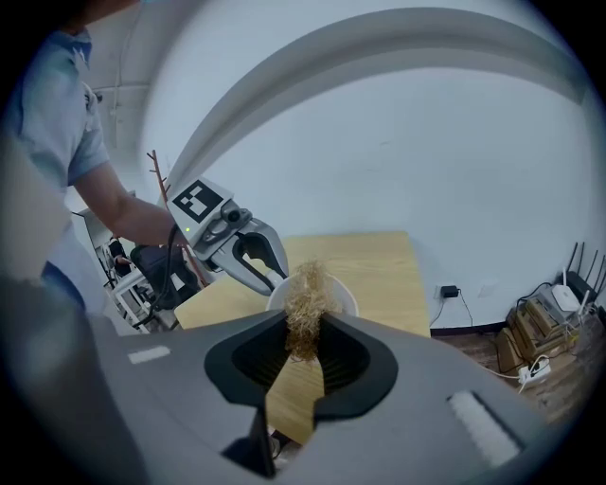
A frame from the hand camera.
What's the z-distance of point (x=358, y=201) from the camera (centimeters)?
It's about 52.8 cm away.
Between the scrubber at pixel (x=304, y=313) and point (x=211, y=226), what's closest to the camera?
The nearer one is the scrubber at pixel (x=304, y=313).
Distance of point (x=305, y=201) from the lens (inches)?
That's 24.9 in.
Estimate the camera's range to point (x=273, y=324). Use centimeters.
7.8 cm from the camera.
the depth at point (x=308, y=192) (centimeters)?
60.8 cm, roughly.
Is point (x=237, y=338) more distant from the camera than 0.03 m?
yep
